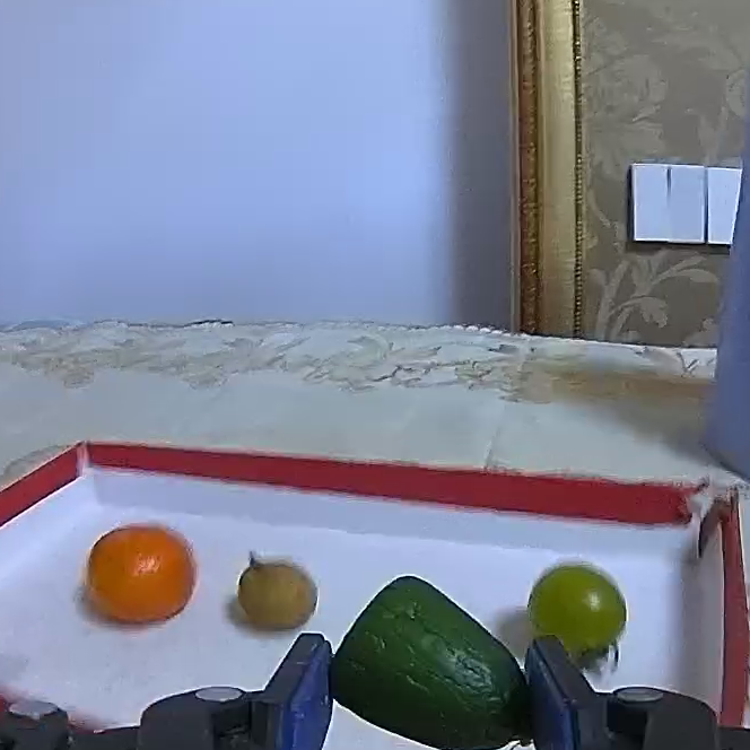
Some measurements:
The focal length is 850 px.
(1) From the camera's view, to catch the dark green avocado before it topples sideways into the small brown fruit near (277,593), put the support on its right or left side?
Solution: left
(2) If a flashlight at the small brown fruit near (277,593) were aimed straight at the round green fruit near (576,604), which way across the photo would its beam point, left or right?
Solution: right
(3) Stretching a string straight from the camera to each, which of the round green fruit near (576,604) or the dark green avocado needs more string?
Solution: the round green fruit
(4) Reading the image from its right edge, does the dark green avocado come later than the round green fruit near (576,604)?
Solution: yes
